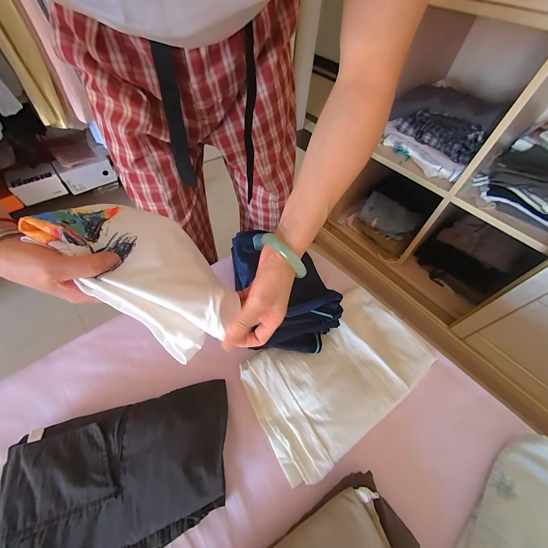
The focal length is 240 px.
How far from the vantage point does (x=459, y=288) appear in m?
0.899

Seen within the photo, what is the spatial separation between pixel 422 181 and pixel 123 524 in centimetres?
101.6

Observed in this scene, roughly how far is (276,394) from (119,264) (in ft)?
0.932

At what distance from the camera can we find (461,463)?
368mm

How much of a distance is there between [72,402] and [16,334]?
760 mm

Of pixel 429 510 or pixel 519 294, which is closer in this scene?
pixel 429 510

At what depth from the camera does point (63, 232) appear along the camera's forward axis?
0.240m

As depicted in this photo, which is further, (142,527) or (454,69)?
(454,69)

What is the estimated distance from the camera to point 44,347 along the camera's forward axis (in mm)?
828

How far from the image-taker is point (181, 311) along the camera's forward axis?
26.1 centimetres

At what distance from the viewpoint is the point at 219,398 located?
361 millimetres

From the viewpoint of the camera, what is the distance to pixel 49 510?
28.0 centimetres

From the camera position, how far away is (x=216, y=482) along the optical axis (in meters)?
0.297

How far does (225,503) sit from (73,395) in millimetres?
279

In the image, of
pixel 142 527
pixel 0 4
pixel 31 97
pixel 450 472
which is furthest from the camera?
pixel 31 97

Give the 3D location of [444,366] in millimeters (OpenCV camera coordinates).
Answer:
(315, 171, 452)

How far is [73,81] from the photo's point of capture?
773 millimetres

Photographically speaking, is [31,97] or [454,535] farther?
[31,97]

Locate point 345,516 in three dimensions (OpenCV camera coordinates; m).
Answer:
(0.084, 0.285, 0.287)

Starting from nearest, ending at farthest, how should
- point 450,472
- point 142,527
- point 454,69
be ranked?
point 142,527 → point 450,472 → point 454,69

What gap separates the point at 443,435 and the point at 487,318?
52.8 cm

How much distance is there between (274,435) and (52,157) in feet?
4.434

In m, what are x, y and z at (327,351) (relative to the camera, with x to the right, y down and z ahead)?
(0.094, 0.136, 0.428)
